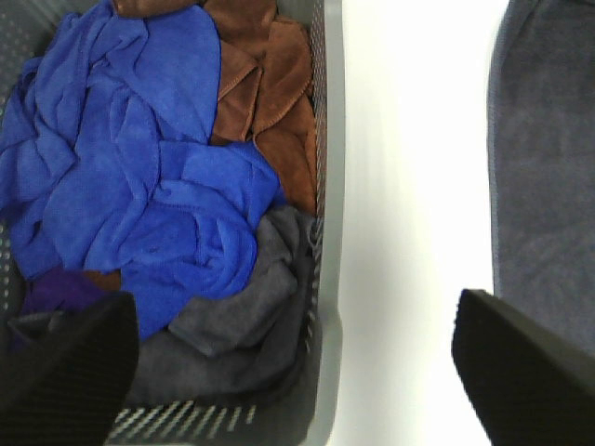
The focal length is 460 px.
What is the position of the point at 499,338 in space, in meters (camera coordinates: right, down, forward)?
(0.044, 0.029, 0.099)

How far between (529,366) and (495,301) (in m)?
0.02

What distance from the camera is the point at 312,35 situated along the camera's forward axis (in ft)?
1.14

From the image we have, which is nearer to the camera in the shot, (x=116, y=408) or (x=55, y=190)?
(x=116, y=408)

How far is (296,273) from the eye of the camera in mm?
338

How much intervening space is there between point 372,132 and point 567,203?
18.7 cm

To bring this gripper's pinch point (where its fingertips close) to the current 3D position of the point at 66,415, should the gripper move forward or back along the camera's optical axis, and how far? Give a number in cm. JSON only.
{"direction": "back", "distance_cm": 3.5}

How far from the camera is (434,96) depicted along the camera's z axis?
0.44m

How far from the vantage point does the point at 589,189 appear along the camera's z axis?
421 millimetres

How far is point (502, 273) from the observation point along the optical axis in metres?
0.41

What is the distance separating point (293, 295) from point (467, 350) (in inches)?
8.81

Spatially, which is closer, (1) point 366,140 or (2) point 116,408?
(2) point 116,408

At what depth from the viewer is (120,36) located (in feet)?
1.19

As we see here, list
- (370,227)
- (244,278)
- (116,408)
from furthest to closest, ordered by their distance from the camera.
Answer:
(370,227) > (244,278) > (116,408)

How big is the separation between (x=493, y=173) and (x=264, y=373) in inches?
10.71

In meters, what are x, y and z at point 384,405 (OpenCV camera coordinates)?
(0.074, 0.170, 0.388)

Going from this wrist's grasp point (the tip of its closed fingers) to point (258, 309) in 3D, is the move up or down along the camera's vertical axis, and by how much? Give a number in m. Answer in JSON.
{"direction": "down", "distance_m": 0.044}

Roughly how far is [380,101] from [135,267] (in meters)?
0.26

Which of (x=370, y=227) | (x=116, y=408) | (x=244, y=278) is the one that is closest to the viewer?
(x=116, y=408)

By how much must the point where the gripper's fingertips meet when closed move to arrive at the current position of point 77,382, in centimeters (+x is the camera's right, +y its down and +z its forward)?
(-4.2, 0.3, -3.1)

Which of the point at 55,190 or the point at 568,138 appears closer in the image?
the point at 55,190

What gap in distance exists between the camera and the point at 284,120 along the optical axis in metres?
0.39

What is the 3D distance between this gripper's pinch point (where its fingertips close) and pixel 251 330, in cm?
21.2

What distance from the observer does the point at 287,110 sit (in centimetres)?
38.1

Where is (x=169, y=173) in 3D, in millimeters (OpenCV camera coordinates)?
(-100, -23, 366)

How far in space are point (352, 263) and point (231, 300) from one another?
0.12 meters

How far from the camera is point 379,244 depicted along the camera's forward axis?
16.23 inches
